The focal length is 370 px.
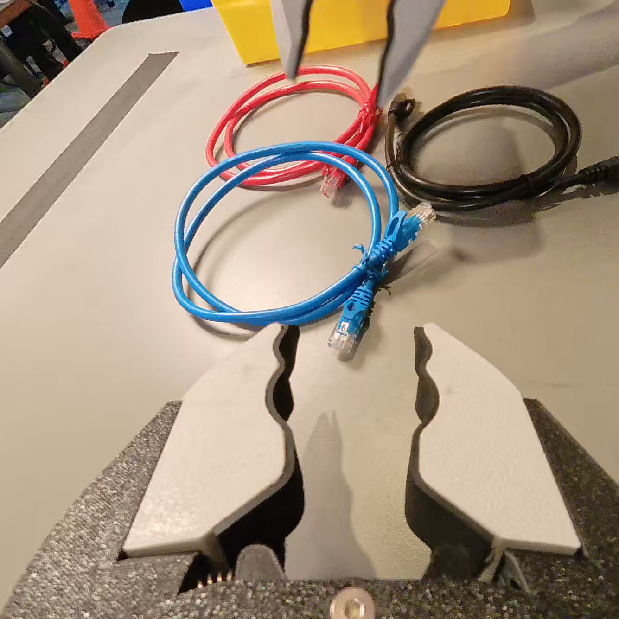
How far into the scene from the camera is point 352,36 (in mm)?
401

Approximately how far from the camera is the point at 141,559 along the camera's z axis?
5.9cm

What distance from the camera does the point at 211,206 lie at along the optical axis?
11.31 inches

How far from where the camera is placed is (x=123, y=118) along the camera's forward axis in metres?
0.46

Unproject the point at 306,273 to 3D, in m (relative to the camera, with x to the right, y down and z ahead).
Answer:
(0.001, -0.020, 0.240)

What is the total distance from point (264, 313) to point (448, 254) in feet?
0.36

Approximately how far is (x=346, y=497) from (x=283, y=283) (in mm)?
135

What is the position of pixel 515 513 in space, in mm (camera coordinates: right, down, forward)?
(36, 36, 57)

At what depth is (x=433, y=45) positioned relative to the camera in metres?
0.37

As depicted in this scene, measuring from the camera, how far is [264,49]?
0.43m

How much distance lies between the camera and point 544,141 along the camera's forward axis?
0.812ft

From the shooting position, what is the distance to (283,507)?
0.07 m

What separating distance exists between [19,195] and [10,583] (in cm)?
35.7

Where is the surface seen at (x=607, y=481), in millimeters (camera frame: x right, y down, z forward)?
(57, 33, 61)

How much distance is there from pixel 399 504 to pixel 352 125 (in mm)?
262

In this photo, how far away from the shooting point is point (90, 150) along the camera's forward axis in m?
0.43

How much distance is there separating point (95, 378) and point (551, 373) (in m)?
0.25
